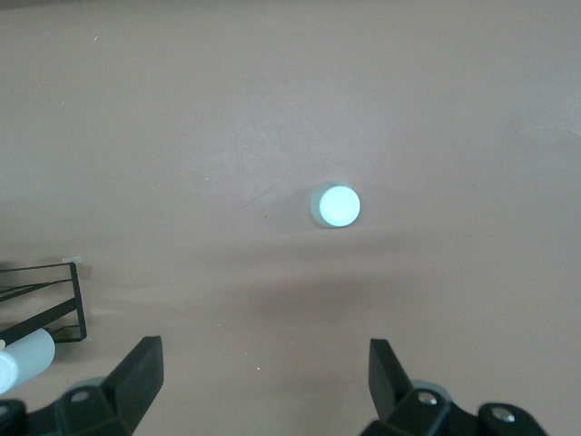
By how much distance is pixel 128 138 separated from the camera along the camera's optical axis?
557mm

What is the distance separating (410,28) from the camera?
0.543 m

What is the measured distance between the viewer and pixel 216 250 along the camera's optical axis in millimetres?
574

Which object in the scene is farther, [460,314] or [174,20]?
[460,314]

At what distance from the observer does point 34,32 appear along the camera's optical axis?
0.542m

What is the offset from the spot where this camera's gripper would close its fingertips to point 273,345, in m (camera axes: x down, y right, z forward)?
(0.152, -0.021, 0.425)

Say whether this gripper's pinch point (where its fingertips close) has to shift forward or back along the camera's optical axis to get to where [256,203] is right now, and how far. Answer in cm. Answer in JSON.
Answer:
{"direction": "forward", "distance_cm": 40.4}

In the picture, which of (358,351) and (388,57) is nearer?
(388,57)

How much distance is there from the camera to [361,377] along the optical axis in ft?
1.951

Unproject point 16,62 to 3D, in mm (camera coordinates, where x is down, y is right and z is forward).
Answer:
(-246, -432, 546)

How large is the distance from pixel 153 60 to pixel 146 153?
146mm

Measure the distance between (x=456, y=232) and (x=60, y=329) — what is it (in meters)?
0.674

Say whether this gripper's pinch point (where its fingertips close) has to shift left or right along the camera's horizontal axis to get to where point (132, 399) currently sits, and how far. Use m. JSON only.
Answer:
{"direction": "left", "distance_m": 0.045}

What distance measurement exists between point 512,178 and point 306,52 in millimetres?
388

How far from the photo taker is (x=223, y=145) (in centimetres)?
55.9

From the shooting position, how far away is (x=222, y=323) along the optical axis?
0.585 m

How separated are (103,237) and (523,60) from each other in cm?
73.0

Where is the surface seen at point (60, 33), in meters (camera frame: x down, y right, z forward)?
(-0.290, -0.362, 0.542)

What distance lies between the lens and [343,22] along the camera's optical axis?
21.35 inches

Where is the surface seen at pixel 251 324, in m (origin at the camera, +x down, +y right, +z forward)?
(0.176, -0.068, 0.585)

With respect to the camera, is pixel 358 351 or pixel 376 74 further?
pixel 358 351

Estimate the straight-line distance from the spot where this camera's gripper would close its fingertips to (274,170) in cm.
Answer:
42.3

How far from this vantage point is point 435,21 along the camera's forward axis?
54.2 centimetres

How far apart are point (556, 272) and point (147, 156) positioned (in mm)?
697

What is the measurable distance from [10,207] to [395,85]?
65.0 centimetres
